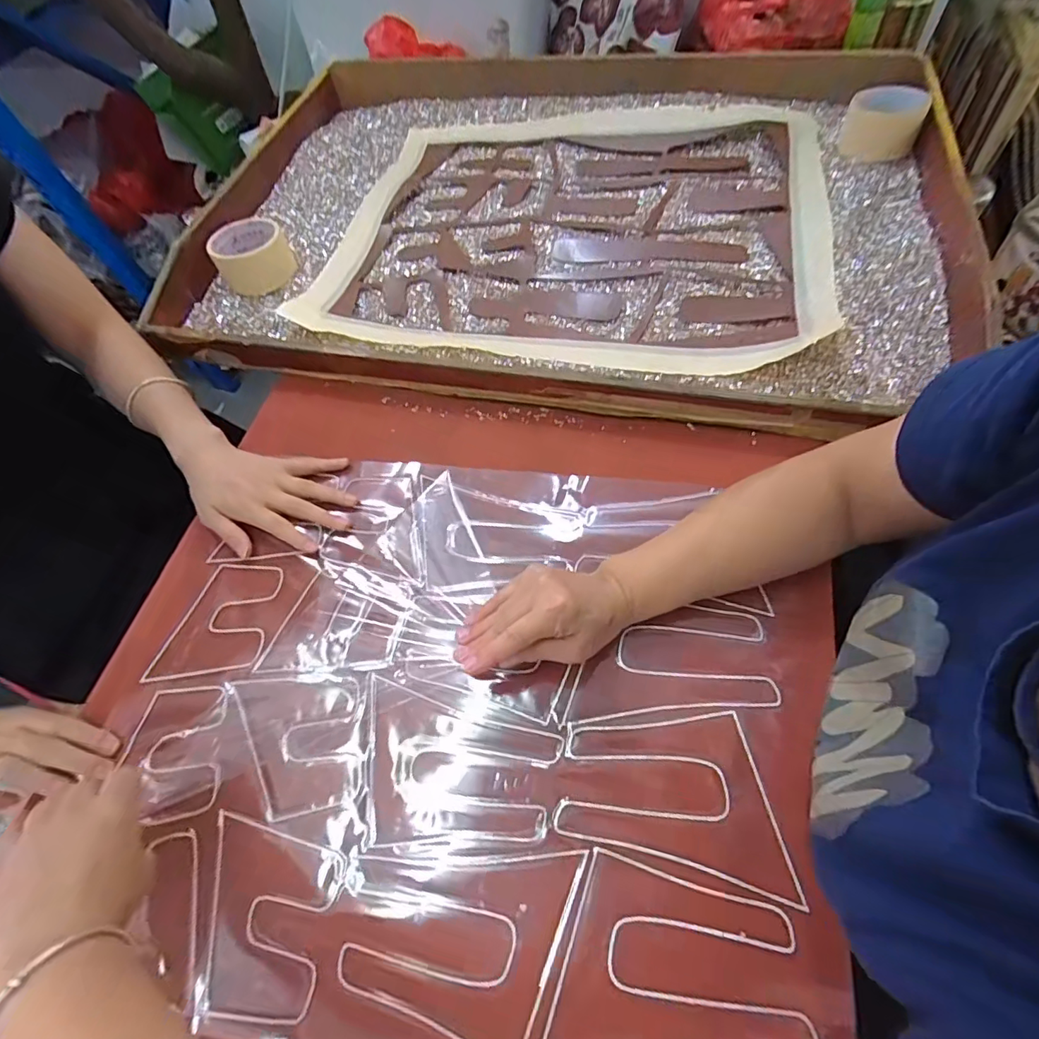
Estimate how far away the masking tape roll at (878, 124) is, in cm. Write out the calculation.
Edges: (841, 124), (922, 124)
True span ~ 10.1 cm
Apparent span = 922 - 841 = 81 px
Focal length ~ 510 px
Depth = focal length * true span / apparent span = 510 * 10.1 / 81 = 63.6 cm
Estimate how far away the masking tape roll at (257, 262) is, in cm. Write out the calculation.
Edges: (234, 221), (270, 293)
True span ~ 10.4 cm
Apparent span = sqrt((270 - 234)**2 + (293 - 221)**2) = 80 px
Depth = focal length * true span / apparent span = 510 * 10.4 / 80 = 66.3 cm
